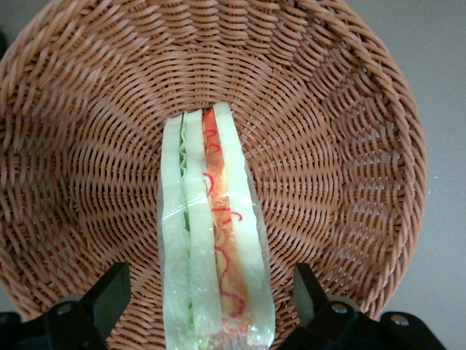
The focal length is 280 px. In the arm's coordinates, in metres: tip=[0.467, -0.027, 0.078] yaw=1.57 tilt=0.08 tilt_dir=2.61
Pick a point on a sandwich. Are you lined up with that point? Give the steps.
Sandwich: at (215, 241)
Where the gripper would land: (214, 269)
Gap right in the picture ≈ 0.001 m
Gap up in the picture ≈ 0.023 m
Picture right, in the arm's axes = (cos(yaw), sin(yaw)) = (cos(1.57), sin(1.57)) = (0.001, 1.000)
Picture up, in the arm's axes = (-sin(yaw), cos(yaw)) = (-1.000, 0.001)
Move = gap right × picture right + gap up × picture up = 0.001 × (0.001, 1.000) + 0.023 × (-1.000, 0.001) = (-0.023, 0.001) m
Target = tip + move = (0.467, -0.027) + (-0.023, 0.001) = (0.444, -0.026) m
Distance to move = √((-0.023)² + 0.001²) = 0.023 m
Lined up (within 0.02 m)? 0.023 ≥ 0.02, so no
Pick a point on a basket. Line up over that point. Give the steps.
Basket: at (349, 131)
Where the gripper would land: (214, 269)
Gap right in the picture ≈ 0.101 m
Gap up in the picture ≈ 0.081 m
Picture right, in the arm's axes = (cos(yaw), sin(yaw)) = (cos(1.57), sin(1.57)) = (0.001, 1.000)
Picture up, in the arm's axes = (-sin(yaw), cos(yaw)) = (-1.000, 0.001)
Move = gap right × picture right + gap up × picture up = 0.101 × (0.001, 1.000) + 0.081 × (-1.000, 0.001) = (-0.081, 0.101) m
Target = tip + move = (0.467, -0.027) + (-0.081, 0.101) = (0.386, 0.074) m
Distance to move = √((-0.081)² + 0.101²) = 0.129 m
Lined up before moving (within 0.02 m)? 0.129 ≥ 0.02, so no
